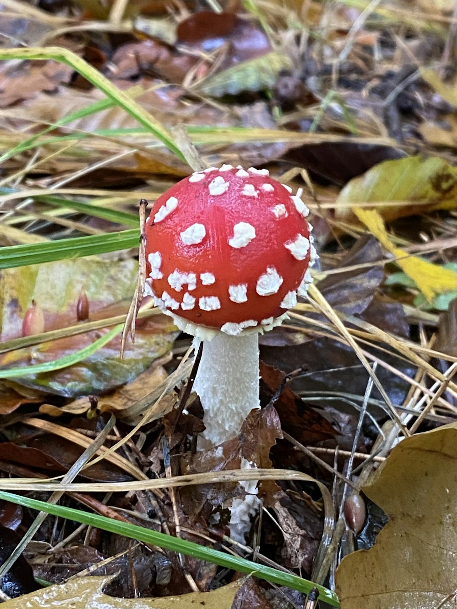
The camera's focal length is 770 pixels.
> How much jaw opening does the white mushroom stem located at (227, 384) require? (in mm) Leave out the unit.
17
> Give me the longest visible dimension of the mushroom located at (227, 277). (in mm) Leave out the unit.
67
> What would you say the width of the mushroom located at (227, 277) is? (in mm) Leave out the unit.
39
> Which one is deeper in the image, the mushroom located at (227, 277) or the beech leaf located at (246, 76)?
beech leaf
